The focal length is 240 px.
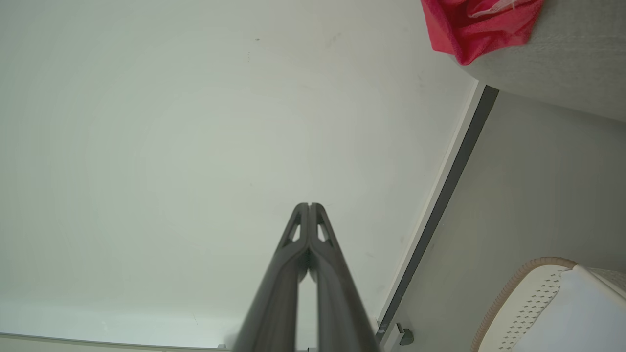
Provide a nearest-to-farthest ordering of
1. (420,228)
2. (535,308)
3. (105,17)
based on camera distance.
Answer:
(535,308), (105,17), (420,228)

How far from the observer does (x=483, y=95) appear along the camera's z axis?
1.892 ft

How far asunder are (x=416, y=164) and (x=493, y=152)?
185mm

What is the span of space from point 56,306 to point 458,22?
1.491 m

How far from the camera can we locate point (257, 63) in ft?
1.724

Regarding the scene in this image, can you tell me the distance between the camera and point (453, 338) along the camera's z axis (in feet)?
2.236

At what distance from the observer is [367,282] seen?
0.934 meters

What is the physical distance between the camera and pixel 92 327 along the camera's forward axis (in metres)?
0.976

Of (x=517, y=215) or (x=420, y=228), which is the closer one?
(x=517, y=215)

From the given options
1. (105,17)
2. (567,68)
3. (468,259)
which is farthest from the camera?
(468,259)

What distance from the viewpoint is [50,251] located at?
75.9cm

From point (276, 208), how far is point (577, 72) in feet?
2.148

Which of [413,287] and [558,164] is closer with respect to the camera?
[558,164]

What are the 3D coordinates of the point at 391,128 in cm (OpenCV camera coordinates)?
(20.1, -17.2, 62.0)

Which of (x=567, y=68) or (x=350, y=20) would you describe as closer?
(x=567, y=68)

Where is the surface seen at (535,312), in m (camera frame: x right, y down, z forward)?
(0.385, 0.204, 0.396)

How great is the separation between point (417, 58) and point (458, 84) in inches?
4.99

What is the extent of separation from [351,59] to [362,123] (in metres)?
0.150

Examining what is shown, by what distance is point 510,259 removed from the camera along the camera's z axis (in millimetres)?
531

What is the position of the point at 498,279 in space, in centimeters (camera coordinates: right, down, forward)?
(44.2, 20.3, 55.7)

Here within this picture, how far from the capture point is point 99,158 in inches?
24.15

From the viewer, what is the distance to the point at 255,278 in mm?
885

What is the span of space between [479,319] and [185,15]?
38.59 inches
